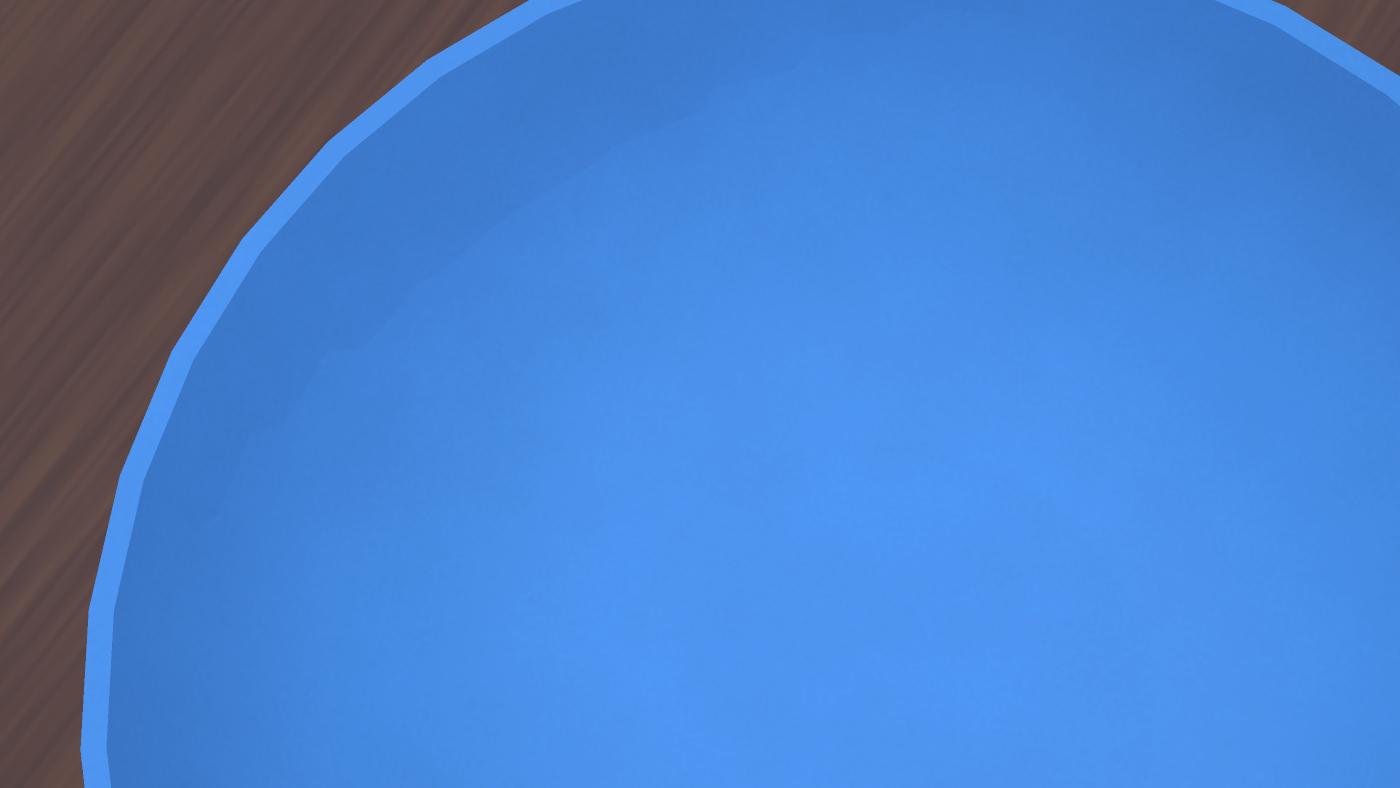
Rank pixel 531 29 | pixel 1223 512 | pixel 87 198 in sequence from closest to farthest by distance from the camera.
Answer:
pixel 531 29, pixel 1223 512, pixel 87 198

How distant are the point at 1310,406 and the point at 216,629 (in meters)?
0.146

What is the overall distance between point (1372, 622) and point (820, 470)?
7.7cm

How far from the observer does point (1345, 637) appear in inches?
10.03

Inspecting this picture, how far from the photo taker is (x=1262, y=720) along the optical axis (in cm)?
25.9

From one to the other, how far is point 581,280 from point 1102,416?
0.250 feet

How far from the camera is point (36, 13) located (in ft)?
1.020

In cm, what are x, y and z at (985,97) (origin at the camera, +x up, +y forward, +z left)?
(4.0, 26.1, -3.9)

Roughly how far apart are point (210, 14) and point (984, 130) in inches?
5.07

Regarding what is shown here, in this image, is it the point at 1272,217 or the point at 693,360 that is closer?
the point at 1272,217

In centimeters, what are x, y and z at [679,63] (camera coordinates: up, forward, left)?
(4.4, 25.6, 0.3)

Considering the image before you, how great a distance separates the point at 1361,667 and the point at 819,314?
3.46 inches

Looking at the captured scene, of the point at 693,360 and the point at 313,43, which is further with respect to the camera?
the point at 313,43

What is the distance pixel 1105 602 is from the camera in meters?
0.267

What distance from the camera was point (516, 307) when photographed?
0.266m

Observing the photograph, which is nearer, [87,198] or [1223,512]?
[1223,512]

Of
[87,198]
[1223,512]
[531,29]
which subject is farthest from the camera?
[87,198]

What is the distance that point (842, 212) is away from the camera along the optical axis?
0.891 ft

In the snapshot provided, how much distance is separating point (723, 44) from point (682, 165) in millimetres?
19

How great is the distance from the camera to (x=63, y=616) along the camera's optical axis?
0.922 ft

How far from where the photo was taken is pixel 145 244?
29.8cm

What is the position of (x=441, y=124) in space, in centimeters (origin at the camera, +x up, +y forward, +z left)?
(3.5, 24.6, 3.3)

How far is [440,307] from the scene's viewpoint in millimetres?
260
